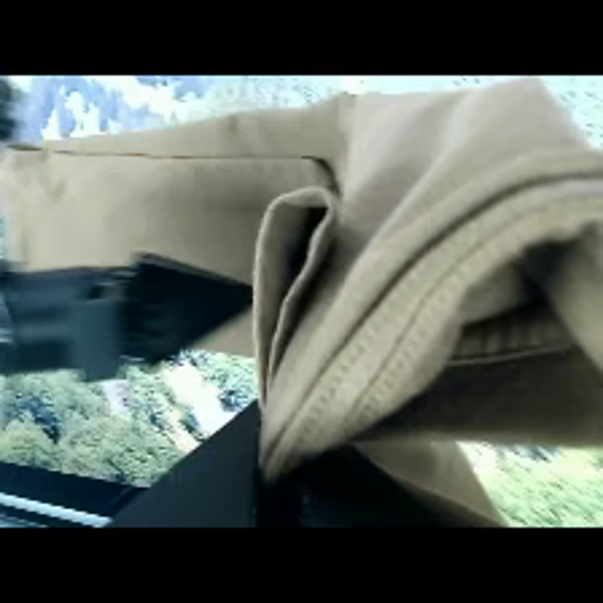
camera range to the spot at (36, 114): 55.8 cm
the spot at (149, 499) camera range: 10.8 cm
depth reading for the spot at (106, 502): 61.4 cm
the spot at (170, 499) distance from viewpoint: 10.7 cm
the spot at (106, 502)–the spot at (36, 114) distance: 37.3 cm
viewer distance to the spot at (534, 485): 43.3 cm
the spot at (100, 458) depth estimate: 61.5 cm
the spot at (22, 483) depth value: 67.4 cm
